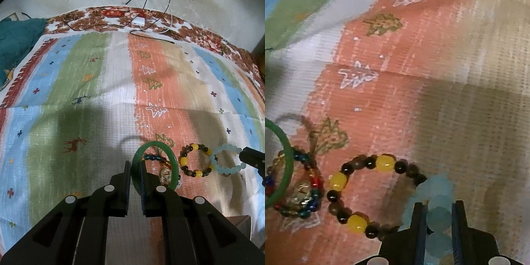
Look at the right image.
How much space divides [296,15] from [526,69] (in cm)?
30.9

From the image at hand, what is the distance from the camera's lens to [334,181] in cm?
20.6

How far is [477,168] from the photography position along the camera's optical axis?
0.192 meters

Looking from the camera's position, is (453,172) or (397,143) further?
(397,143)

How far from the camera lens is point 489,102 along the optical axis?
214mm

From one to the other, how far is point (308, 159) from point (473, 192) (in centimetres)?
13.8

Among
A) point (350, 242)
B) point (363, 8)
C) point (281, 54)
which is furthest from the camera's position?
point (363, 8)

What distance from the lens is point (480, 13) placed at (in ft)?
0.881

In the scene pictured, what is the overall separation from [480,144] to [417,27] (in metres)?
0.146

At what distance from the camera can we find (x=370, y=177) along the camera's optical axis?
20.7cm

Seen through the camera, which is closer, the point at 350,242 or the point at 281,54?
the point at 350,242

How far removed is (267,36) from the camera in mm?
342

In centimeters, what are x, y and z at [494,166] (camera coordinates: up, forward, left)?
(-2.4, 18.9, -7.0)

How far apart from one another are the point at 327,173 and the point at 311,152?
0.028m

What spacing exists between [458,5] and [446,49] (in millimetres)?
74

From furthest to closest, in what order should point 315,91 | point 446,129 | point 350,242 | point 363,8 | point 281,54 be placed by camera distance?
point 363,8
point 281,54
point 315,91
point 446,129
point 350,242

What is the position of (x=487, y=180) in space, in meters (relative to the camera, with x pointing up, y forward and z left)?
(-0.034, 0.186, -0.063)

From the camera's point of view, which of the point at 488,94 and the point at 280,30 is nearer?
the point at 488,94

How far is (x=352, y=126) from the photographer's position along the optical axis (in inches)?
9.16

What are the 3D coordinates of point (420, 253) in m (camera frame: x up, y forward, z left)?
(-0.040, 0.085, -0.007)

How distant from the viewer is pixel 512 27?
0.248 meters

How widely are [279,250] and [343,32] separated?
8.78 inches

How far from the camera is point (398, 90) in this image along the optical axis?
24.0 centimetres
